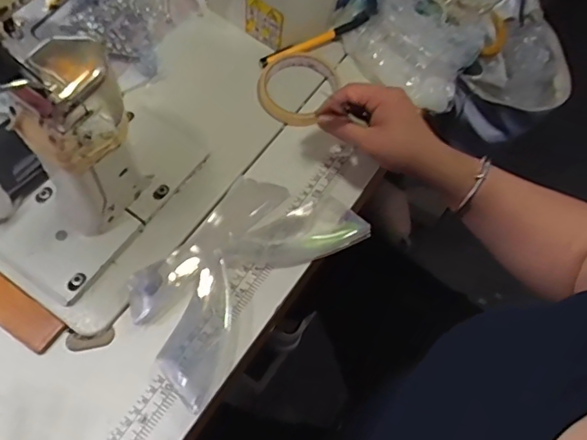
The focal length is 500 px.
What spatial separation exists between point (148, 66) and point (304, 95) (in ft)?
0.577

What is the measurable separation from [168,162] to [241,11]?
208 mm

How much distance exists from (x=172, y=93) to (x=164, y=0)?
5.03 inches

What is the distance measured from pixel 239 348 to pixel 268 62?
0.324 m

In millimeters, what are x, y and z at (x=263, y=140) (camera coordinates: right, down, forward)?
(-33, -85, 538)

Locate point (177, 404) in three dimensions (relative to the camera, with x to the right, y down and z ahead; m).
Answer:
(-0.096, 0.153, 0.416)

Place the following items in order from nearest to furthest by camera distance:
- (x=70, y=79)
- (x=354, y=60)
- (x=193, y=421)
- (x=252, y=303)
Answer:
(x=70, y=79) → (x=193, y=421) → (x=252, y=303) → (x=354, y=60)

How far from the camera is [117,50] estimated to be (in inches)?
21.49

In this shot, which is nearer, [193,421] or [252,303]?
[193,421]

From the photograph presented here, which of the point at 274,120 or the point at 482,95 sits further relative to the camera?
the point at 482,95

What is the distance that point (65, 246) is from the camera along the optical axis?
0.465m

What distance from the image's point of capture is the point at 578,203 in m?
0.464

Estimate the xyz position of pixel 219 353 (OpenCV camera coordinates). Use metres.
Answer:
(-0.063, 0.115, 0.433)

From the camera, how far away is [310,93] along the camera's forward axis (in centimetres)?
57.8

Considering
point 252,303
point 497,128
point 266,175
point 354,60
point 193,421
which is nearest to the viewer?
point 193,421

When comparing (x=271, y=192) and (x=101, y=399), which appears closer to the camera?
(x=101, y=399)

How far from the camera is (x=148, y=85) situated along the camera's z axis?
0.547 meters

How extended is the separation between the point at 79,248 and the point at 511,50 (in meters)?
0.561

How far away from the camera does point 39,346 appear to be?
0.438 metres

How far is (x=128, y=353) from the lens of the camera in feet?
1.428

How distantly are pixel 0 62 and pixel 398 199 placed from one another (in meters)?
0.543

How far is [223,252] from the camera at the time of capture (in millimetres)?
476

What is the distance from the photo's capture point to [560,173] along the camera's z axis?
61.94 inches
